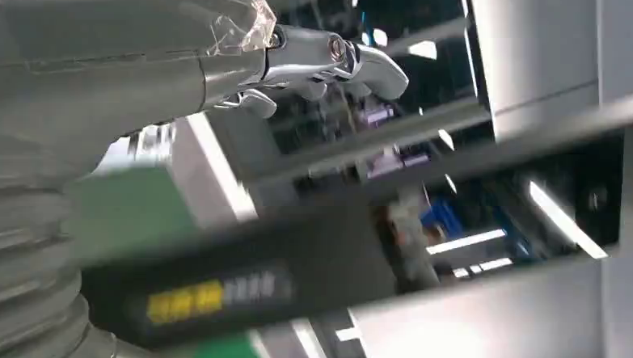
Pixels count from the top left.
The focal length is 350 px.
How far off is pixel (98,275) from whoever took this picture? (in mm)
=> 436 millimeters
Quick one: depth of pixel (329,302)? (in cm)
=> 41.0 centimeters
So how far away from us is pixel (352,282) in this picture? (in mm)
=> 395 millimeters
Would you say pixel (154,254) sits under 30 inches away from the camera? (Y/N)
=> Y
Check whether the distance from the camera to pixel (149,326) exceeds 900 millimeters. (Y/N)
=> N
